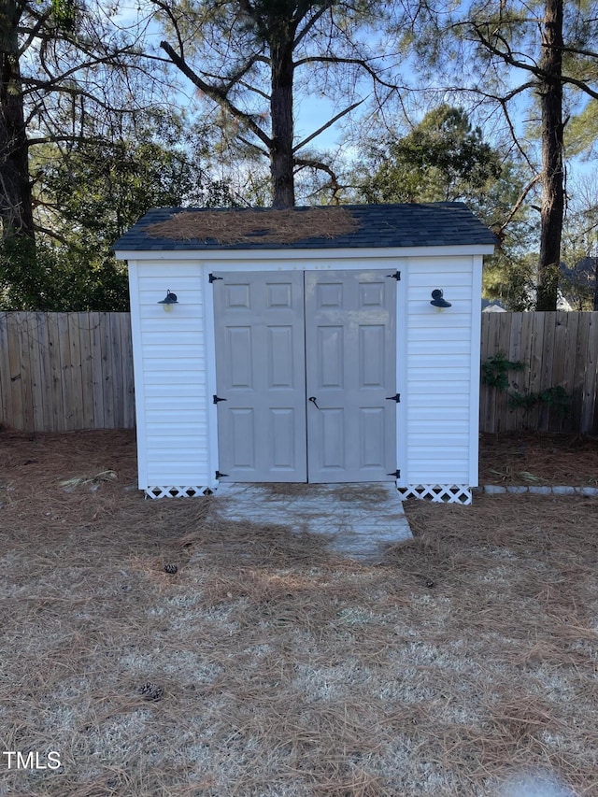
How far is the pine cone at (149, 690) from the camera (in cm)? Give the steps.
Endpoints: (138, 691), (163, 691)
Actual size ≈ 11.7 cm
Size in pixels = 163 − 138 = 25 px
Focal length ≈ 560 px
Depth = focal length × actual size / size in pixels = 560 × 11.7 / 25 = 262.1 cm
